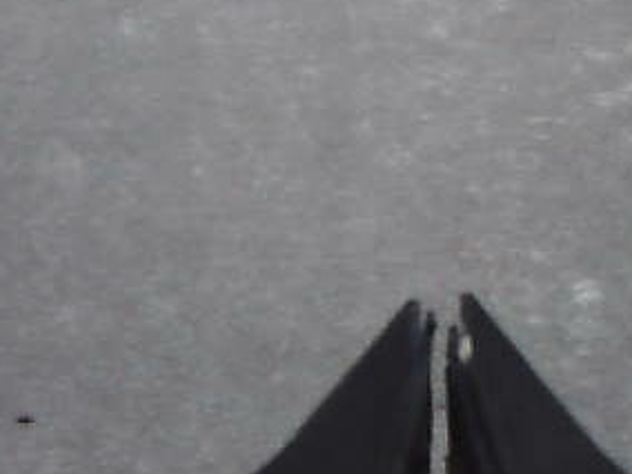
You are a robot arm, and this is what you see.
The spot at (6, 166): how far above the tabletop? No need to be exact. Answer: ~0 mm
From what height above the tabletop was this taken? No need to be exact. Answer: ~209 mm
